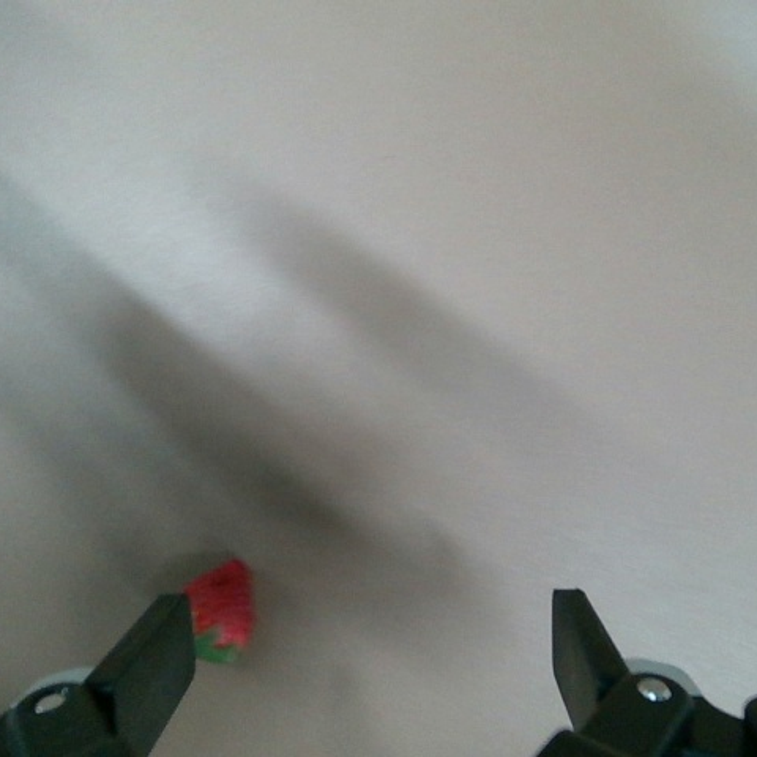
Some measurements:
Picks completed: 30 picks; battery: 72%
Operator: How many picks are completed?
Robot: 30 picks
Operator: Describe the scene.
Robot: Two black gripper fingers reach in from the bottom corners over a plain, pale surface. A small red object with a green end, resembling a strawberry, sits beside the left finger. Soft, blurry shadows stretch diagonally across the surface.
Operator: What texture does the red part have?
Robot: Ridged, with wrapped-looking lines
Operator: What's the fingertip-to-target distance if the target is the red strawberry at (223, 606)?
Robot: 9.1cm
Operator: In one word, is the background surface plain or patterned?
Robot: Plain
